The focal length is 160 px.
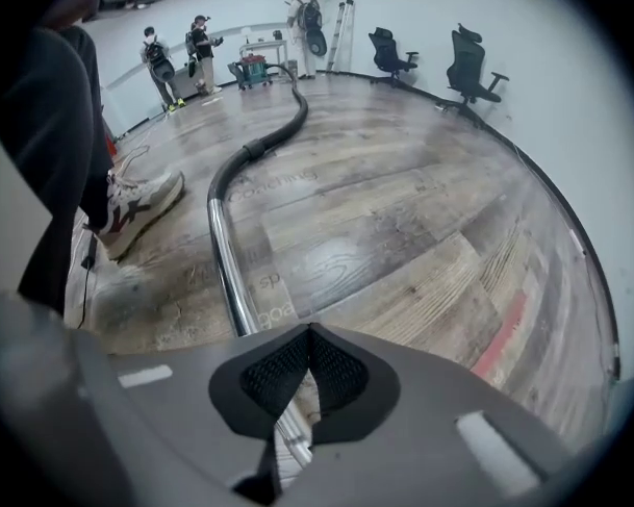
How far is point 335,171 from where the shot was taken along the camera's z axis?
351 millimetres

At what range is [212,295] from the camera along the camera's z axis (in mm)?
207

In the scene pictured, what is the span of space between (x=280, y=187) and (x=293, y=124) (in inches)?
14.23

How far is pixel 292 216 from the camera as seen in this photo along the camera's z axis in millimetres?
282

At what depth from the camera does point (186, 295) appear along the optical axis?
0.666ft

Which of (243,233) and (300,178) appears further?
(300,178)

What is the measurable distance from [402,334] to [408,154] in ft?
1.701

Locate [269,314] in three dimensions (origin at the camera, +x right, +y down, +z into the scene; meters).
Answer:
(-0.065, 0.084, 0.202)

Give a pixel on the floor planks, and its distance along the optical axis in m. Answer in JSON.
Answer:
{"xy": [262, 284], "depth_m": 0.221}

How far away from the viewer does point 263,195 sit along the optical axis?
12.12 inches

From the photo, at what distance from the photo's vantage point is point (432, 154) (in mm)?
440

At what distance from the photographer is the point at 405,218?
0.287 m

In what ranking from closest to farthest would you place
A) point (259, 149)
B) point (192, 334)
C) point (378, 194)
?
point (192, 334) → point (378, 194) → point (259, 149)

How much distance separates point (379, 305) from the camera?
0.210 meters

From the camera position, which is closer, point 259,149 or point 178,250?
point 178,250

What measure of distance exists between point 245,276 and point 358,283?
171 millimetres

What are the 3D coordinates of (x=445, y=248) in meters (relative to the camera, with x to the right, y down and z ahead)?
(0.247, -0.008, 0.257)

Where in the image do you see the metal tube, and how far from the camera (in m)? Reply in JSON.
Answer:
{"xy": [227, 269], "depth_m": 0.206}

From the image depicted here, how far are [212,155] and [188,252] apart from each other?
1.253ft
